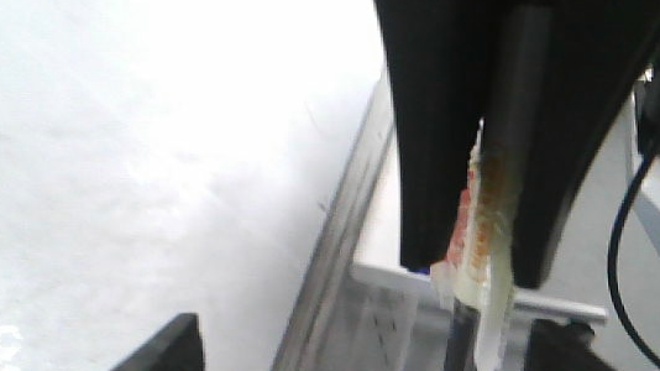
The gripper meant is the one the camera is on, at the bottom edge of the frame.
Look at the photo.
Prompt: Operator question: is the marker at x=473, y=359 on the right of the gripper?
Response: yes

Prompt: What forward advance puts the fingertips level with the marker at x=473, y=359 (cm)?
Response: 4 centimeters

